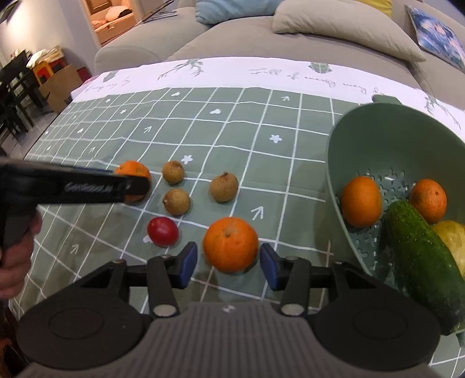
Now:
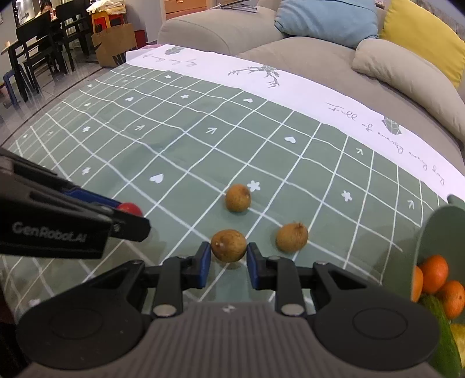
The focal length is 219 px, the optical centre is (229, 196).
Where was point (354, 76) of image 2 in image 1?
[275, 38]
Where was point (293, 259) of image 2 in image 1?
[233, 206]
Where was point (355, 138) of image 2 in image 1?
[280, 89]
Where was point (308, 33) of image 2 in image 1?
[230, 16]
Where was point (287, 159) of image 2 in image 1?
[214, 128]
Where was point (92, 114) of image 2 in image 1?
[54, 154]
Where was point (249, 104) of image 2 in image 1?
[177, 97]
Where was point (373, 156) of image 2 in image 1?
[301, 98]
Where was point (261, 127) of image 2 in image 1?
[188, 112]
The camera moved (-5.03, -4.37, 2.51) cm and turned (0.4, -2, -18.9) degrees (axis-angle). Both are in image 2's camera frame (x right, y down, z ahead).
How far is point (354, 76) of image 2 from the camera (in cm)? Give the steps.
Match in image 1: (275, 38)
Lens distortion: too large to triangulate
Depth by eye ≈ 42.6 cm
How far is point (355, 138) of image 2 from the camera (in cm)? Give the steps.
Match in image 1: (280, 89)
Lens distortion: too large to triangulate
Depth by eye ≈ 28.8 cm
